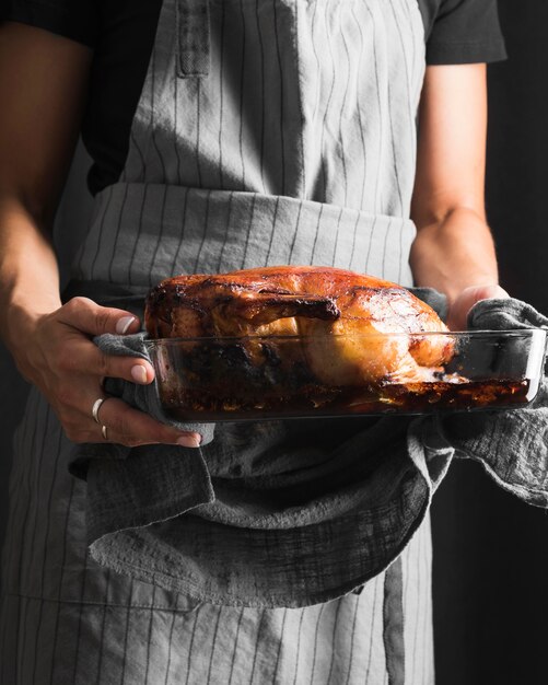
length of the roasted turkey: 9.3in
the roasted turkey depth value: 44.8in
